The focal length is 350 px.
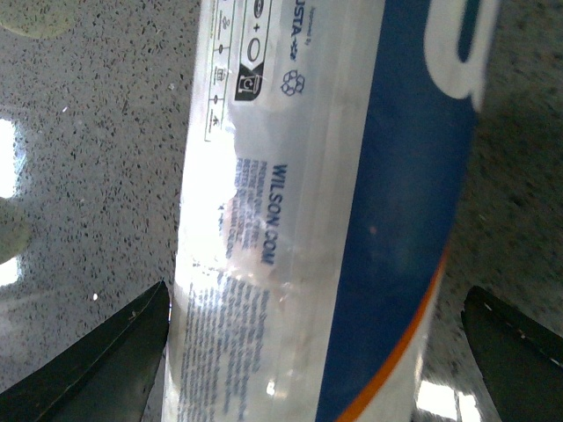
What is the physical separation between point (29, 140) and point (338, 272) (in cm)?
23.1

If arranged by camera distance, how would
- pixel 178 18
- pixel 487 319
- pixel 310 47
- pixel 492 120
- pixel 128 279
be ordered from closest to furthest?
pixel 310 47
pixel 487 319
pixel 492 120
pixel 178 18
pixel 128 279

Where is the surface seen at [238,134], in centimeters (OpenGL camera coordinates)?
(-0.9, 1.6, -7.0)

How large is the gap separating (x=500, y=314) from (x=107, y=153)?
18.9 centimetres

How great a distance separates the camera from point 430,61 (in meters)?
0.069

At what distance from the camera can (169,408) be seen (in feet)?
0.286

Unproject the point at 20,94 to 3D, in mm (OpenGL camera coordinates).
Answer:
(-163, 76, -217)

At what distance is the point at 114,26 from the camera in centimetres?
17.9

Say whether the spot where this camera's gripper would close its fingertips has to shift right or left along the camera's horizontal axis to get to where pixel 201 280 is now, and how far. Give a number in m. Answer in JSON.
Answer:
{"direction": "left", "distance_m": 0.026}

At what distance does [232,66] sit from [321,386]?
6.9 centimetres

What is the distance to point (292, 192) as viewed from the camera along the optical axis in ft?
0.219

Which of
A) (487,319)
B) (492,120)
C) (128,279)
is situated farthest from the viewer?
(128,279)

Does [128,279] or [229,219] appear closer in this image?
[229,219]

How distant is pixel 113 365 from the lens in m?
0.072

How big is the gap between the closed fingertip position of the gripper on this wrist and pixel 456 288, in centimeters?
5.6

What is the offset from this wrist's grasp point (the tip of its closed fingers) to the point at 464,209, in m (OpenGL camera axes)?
(0.054, 0.024, -0.018)

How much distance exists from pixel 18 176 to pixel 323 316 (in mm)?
239

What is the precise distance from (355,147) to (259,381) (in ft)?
0.171

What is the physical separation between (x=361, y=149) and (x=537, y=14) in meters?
0.088

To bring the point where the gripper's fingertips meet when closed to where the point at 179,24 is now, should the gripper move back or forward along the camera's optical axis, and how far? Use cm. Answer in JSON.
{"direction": "forward", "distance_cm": 6.1}

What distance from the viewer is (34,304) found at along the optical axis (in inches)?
8.92

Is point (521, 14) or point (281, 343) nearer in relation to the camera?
point (281, 343)

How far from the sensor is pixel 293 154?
6.6 cm

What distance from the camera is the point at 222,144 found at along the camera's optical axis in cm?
7.3

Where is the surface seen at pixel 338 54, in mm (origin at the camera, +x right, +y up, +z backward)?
(10, 29, -63)

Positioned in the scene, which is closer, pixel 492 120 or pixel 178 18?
pixel 492 120

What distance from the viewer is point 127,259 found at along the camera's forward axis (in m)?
0.187
